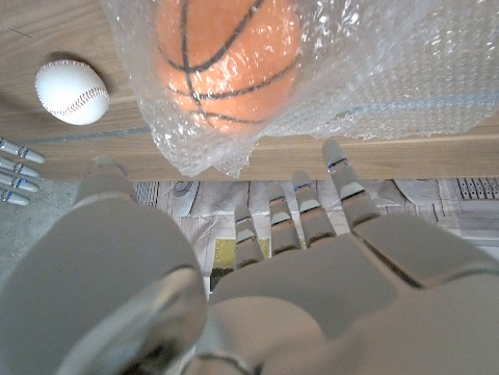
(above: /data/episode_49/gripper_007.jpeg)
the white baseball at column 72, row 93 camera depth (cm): 28.7
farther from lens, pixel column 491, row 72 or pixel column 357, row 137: pixel column 357, row 137
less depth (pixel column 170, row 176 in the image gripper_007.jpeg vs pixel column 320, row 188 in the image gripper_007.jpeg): pixel column 320, row 188 in the image gripper_007.jpeg
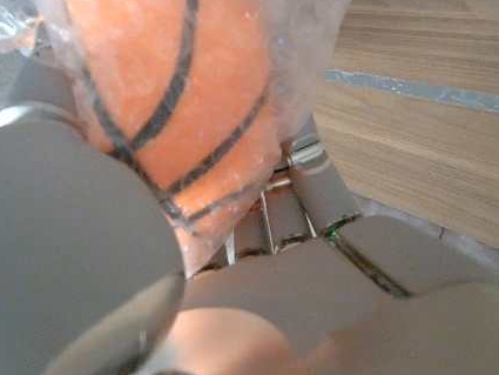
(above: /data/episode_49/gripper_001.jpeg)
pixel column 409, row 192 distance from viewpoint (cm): 44.6
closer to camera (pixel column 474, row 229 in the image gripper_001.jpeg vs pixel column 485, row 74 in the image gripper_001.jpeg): pixel column 485, row 74 in the image gripper_001.jpeg
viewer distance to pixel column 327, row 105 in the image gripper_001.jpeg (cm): 37.5
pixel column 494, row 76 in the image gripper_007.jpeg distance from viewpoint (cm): 25.1
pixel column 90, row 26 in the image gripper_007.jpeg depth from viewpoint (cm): 26.0
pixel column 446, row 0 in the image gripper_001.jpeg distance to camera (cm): 22.5
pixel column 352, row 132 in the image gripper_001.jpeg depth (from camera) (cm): 39.7
